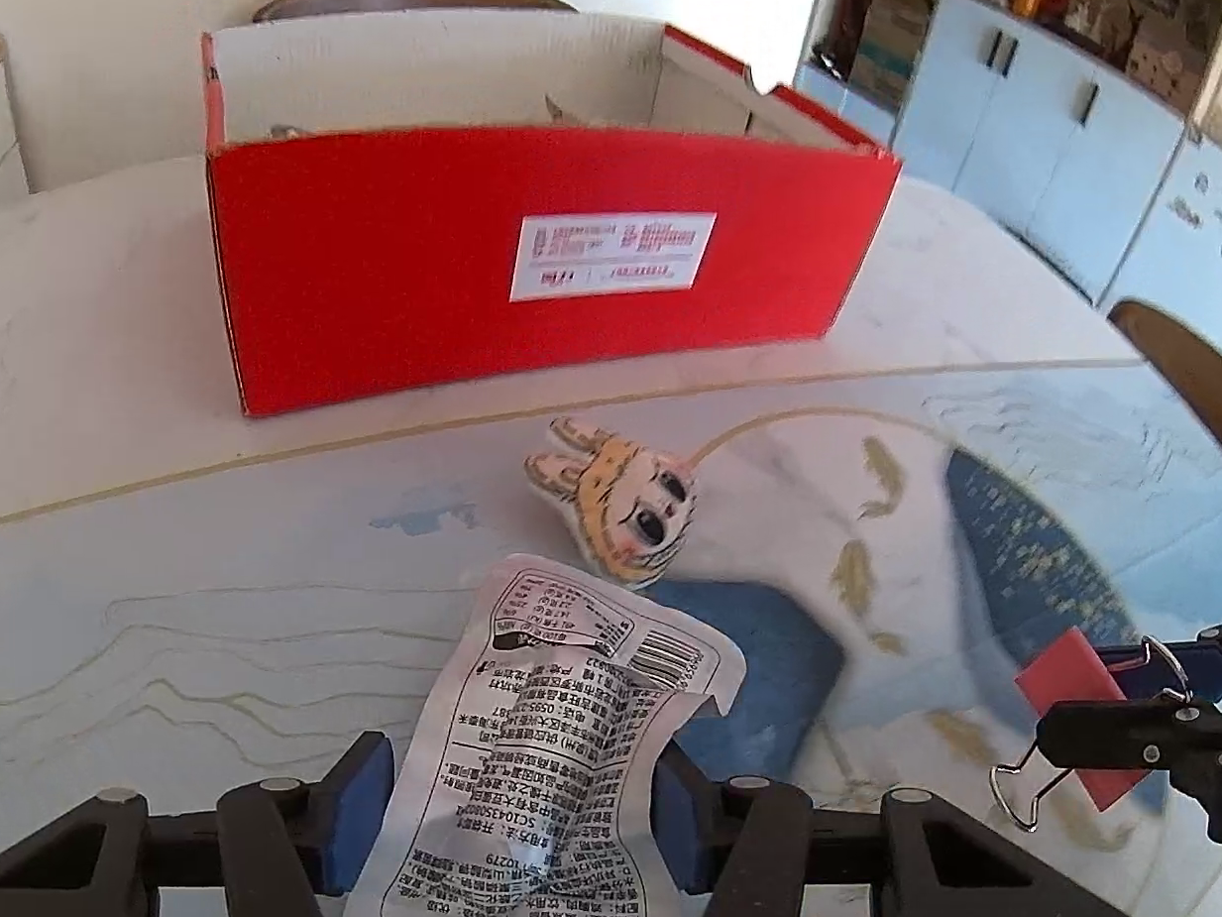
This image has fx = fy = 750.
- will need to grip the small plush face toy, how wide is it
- Approximately 5.3 centimetres.
